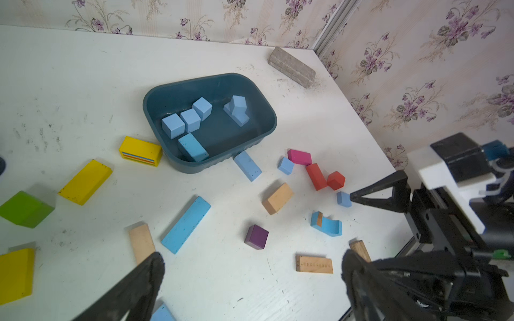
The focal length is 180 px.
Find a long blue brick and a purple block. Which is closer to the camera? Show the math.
Long blue brick: pixel (175, 237), depth ≈ 28.0 cm
Purple block: pixel (257, 234), depth ≈ 31.3 cm
Comparison: 28.0 < 31.3
Answer: long blue brick
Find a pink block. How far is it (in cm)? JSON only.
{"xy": [300, 157], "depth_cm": 44.7}
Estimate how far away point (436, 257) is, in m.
0.177
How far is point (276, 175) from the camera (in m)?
0.415
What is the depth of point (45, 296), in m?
0.216
